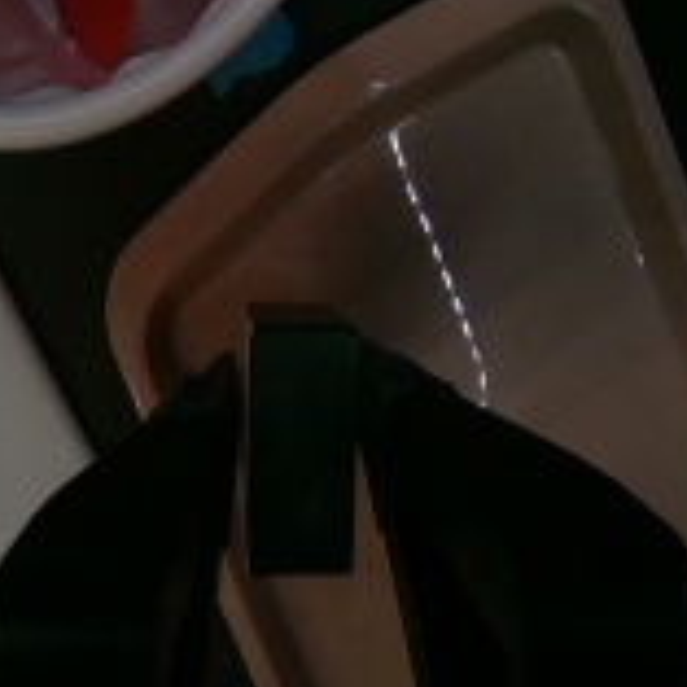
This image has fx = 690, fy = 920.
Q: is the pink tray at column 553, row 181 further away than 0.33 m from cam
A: no
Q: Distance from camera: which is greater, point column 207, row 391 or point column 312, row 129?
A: point column 312, row 129
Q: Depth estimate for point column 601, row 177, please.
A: 0.192 m
